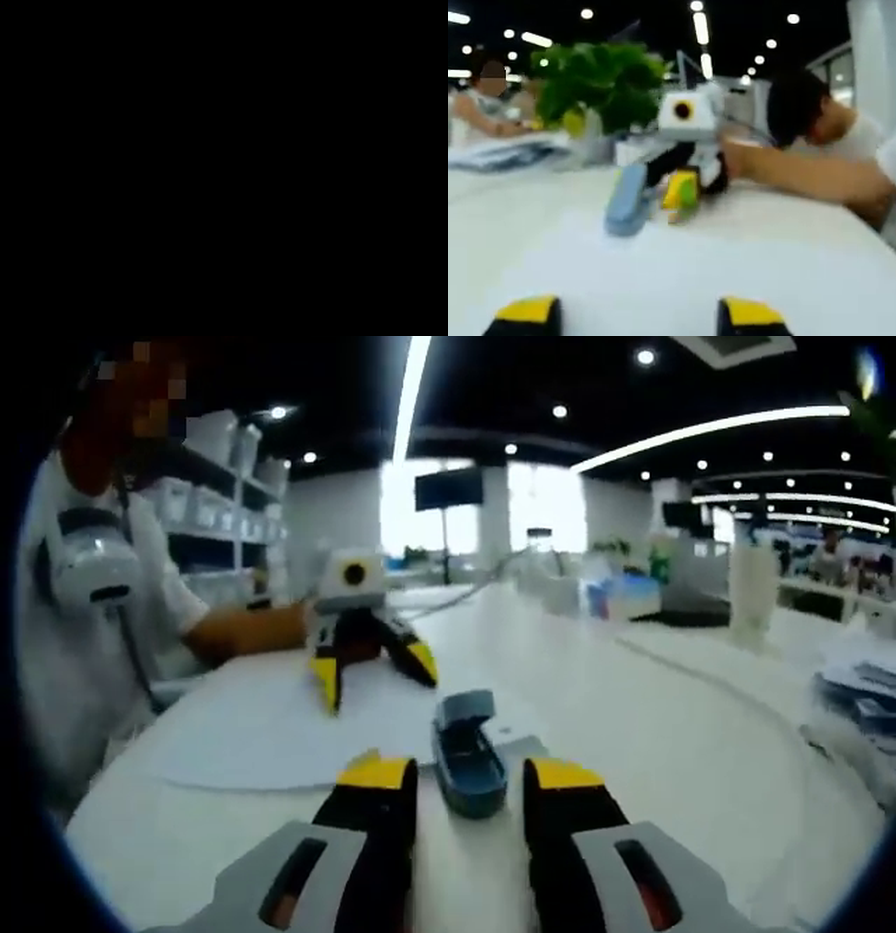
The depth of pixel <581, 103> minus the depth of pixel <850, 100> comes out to -321.1 cm.
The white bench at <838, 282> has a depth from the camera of 14.4 cm.
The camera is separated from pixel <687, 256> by 18.2 cm.
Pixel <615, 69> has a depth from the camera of 47.0 cm.
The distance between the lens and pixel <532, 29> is 386.2 cm.
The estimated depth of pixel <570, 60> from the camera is 40.9 cm.
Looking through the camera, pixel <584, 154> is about 51.5 cm away.
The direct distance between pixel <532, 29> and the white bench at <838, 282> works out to 546.1 cm.
